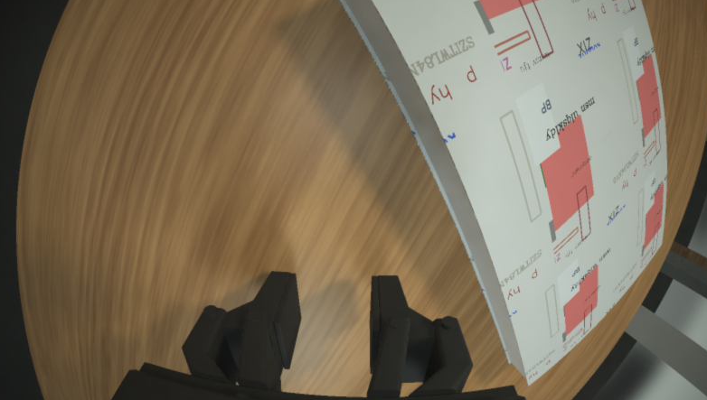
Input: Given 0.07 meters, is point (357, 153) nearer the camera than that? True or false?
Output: False
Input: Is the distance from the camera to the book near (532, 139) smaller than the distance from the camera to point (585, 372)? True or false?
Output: True
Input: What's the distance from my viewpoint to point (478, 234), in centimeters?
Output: 11.0 centimeters
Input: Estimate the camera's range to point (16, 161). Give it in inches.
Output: 25.9 inches
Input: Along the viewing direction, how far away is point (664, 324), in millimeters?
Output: 1126 millimeters
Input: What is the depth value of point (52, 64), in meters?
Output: 0.070 meters
